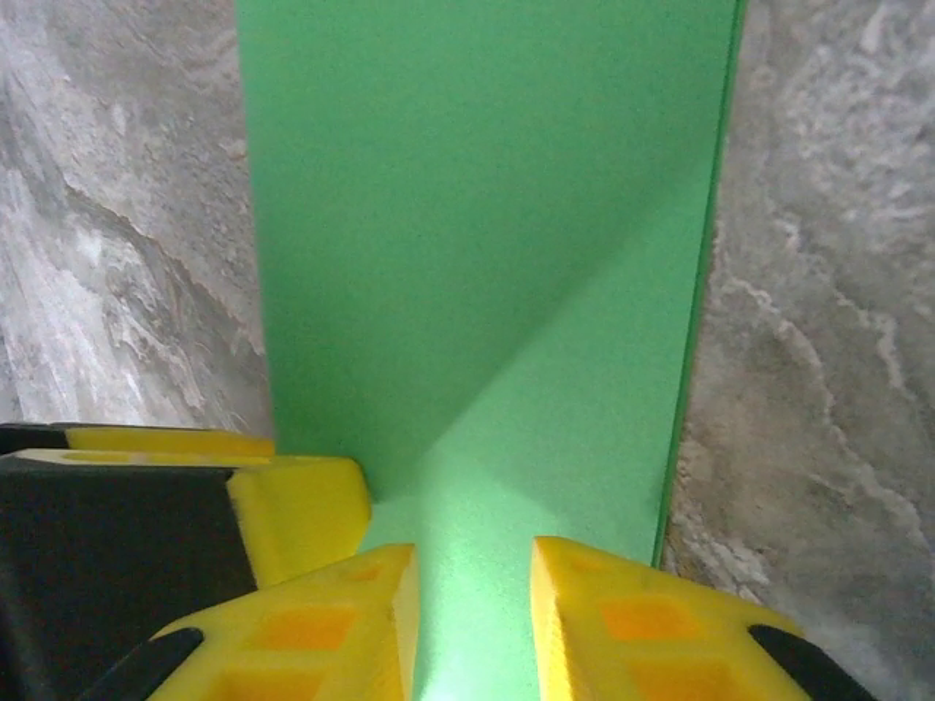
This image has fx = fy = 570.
Pointing the TCP at the green paper at column 482, row 174 means moving it in the image up.
Looking down the gripper's axis, the fingertips are behind the green paper at column 482, row 174 by 2.7 cm.
